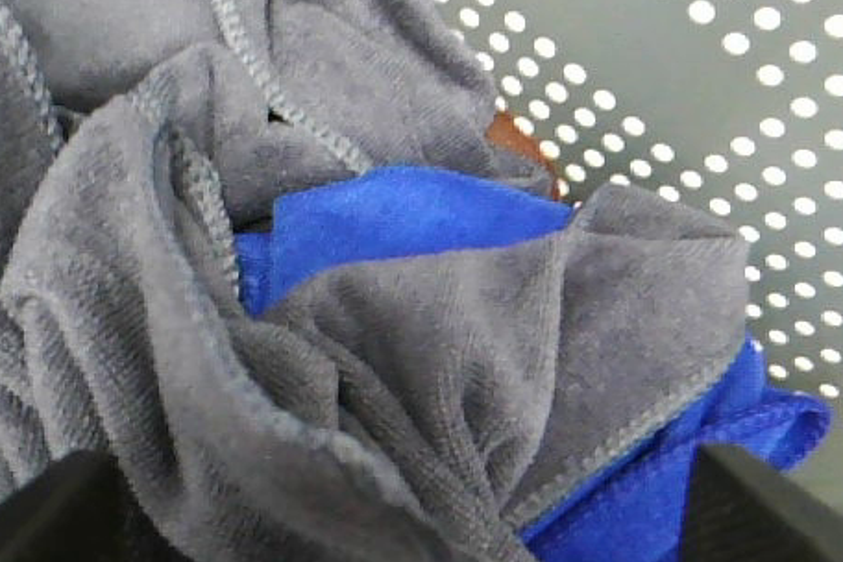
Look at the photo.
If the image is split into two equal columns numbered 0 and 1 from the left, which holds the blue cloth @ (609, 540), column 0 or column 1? column 1
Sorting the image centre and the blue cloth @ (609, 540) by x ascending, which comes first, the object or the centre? the centre
